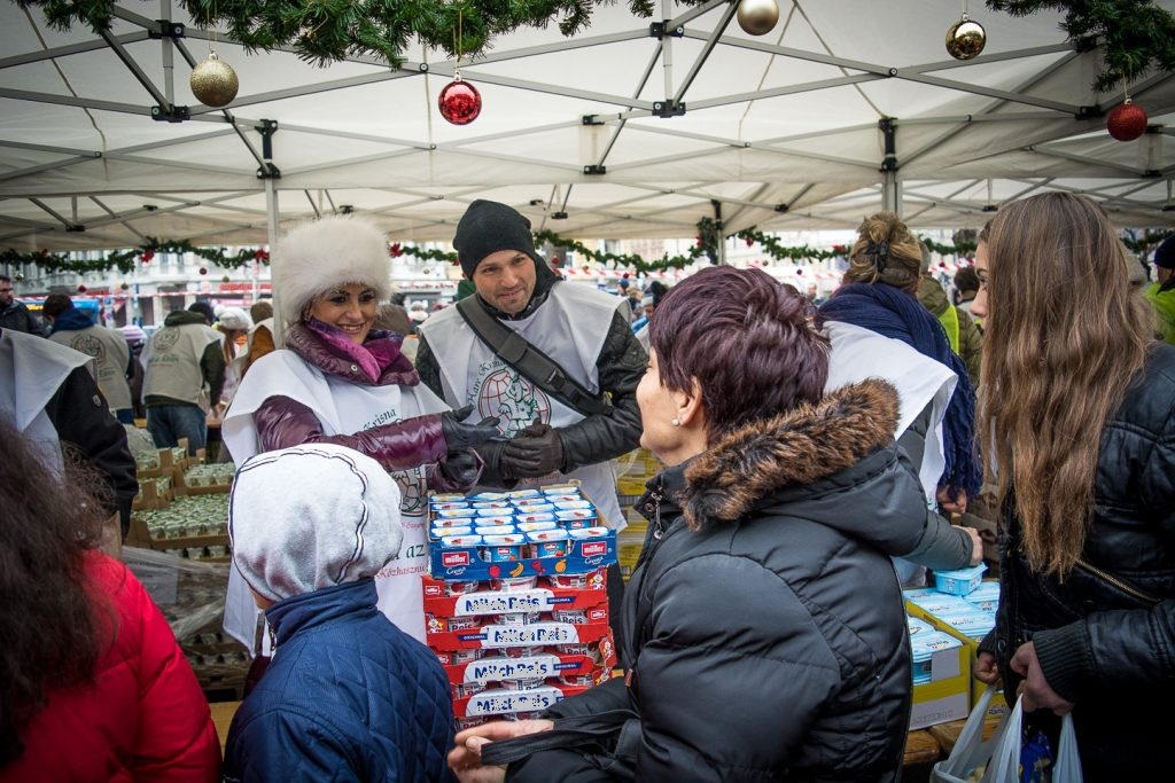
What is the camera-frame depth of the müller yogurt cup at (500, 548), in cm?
181.4
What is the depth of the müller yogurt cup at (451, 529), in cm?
190.1
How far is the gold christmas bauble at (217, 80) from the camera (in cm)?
356.8
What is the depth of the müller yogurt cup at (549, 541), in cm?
184.7
